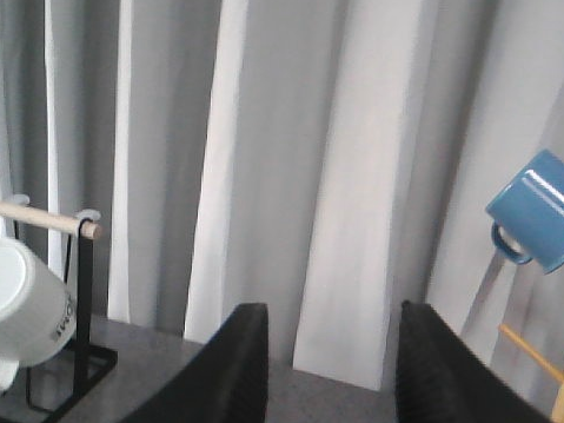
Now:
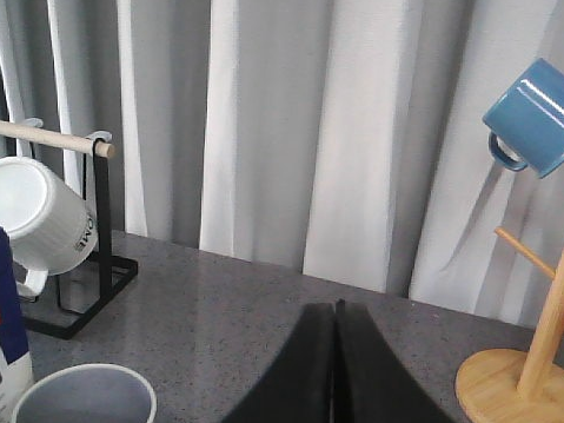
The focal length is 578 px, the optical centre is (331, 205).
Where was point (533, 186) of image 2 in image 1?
[537, 279]
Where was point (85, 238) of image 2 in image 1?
[62, 326]
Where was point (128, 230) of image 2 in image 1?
[110, 315]
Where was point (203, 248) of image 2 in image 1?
[187, 337]
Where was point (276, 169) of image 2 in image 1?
[269, 253]
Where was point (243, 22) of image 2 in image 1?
[242, 107]
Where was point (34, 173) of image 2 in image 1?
[14, 255]
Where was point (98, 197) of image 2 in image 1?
[80, 280]
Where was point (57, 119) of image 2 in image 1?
[45, 195]
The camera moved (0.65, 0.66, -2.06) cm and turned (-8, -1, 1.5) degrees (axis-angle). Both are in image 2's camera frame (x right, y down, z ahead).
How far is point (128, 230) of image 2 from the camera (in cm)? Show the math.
In image 1: (110, 315)
Lens distortion: small
Corrected for the turn = (110, 315) rotated by (8, 1, -1.5) degrees = (127, 238)
Parallax in y = 238 - 230 = 8 px, too small to triangulate
Depth by eye ≈ 75.8 cm
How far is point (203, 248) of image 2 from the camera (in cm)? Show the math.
In image 1: (187, 337)
Lens distortion: small
Corrected for the turn = (187, 337) rotated by (8, 1, -1.5) degrees = (203, 257)
Parallax in y = 257 - 248 = 9 px, too small to triangulate
Depth by eye ≈ 74.2 cm
